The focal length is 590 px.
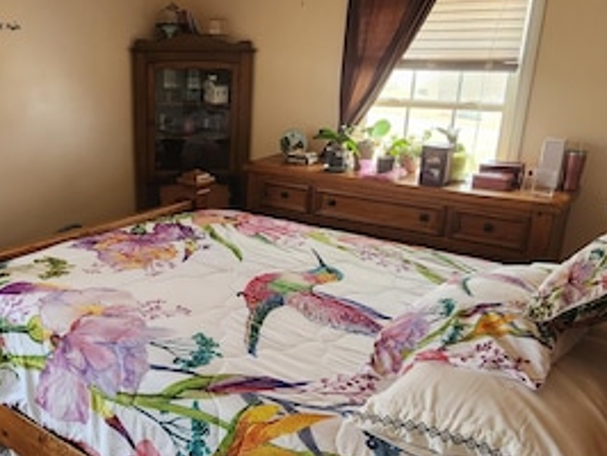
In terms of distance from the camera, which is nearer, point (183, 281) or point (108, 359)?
point (108, 359)

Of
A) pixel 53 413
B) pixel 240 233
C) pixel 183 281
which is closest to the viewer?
pixel 53 413

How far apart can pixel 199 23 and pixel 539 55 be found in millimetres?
2124

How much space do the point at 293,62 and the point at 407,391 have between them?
2.91 metres

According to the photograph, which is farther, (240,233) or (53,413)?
(240,233)

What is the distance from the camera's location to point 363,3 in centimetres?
351

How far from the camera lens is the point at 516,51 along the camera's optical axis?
331 centimetres

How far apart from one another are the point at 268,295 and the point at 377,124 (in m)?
1.84

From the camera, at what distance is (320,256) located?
2544mm

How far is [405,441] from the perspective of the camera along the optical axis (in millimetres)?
1255

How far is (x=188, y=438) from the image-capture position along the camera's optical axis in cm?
142

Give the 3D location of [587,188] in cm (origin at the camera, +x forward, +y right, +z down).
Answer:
(327, 136, -18)

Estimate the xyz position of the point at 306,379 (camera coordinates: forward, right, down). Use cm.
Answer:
(158, 0, 41)

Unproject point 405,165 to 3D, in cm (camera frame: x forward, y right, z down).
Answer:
(360, 54, -35)

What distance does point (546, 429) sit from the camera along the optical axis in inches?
46.5

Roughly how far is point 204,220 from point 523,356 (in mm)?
1875

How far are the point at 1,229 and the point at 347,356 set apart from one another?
91.9 inches

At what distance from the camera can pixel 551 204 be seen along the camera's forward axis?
3000 mm

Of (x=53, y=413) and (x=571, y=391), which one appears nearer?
(x=571, y=391)

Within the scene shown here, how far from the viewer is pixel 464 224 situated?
320 cm

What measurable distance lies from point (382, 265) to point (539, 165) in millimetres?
1218

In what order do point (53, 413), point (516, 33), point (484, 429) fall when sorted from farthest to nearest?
point (516, 33) > point (53, 413) > point (484, 429)

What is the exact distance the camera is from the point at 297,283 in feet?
7.20
